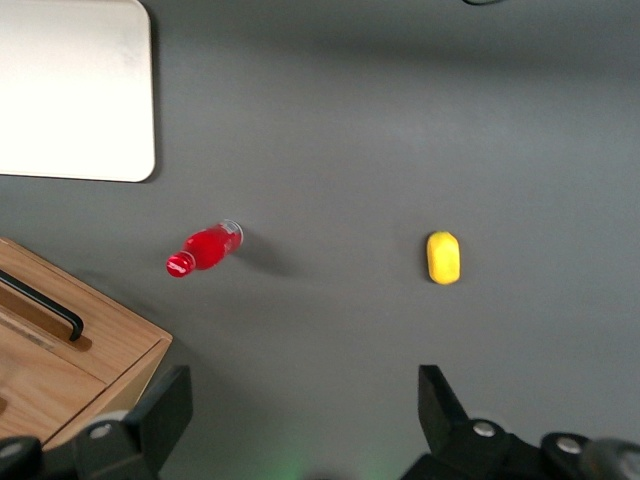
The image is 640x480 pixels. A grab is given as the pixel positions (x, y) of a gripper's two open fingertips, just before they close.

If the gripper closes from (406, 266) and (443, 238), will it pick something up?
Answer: No

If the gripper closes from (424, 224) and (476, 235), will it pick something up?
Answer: No

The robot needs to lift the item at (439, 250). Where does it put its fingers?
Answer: [[420, 258], [461, 255]]

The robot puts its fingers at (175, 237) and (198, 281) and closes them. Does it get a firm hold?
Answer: Yes

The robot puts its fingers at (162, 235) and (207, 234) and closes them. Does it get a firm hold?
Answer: No

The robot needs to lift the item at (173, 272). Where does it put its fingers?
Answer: [[175, 243], [198, 276]]

